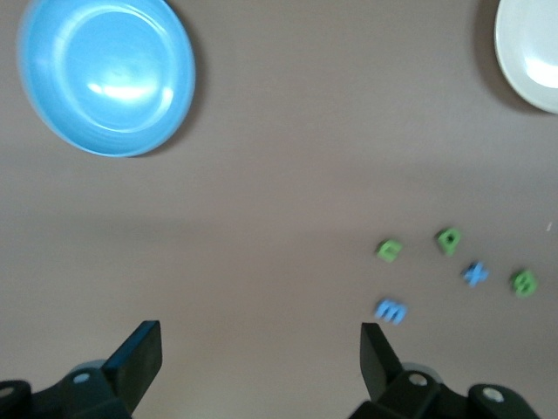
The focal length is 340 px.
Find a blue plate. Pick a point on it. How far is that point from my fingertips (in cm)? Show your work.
Where the fingertips would meet: pixel (260, 341), depth ≈ 16.4 cm
Blue plate: pixel (107, 70), depth ≈ 40.2 cm
Forward = object depth - fingertip depth = 40.2 - 16.4 = 23.8 cm
Right of the fingertips ≈ -19.9 cm
Down from the fingertips ≈ -23.4 cm
Distance = √(forward² + right² + down²) = √(23.8² + (-19.9)² + (-23.4)²) = 38.9 cm
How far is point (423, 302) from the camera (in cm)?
47.0
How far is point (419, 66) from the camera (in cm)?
40.1
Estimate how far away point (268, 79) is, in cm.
40.6
